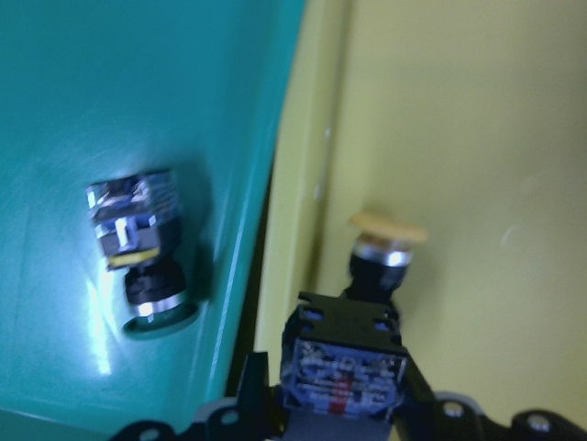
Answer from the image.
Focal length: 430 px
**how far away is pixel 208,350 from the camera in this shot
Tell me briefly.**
From the lens, pixel 208,350 is about 8.8 inches away.

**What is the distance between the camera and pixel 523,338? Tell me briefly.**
The camera is separated from pixel 523,338 by 9.4 inches.

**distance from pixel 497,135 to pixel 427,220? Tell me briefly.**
Measured in 3D, the distance from pixel 497,135 to pixel 427,220 is 2.2 inches.

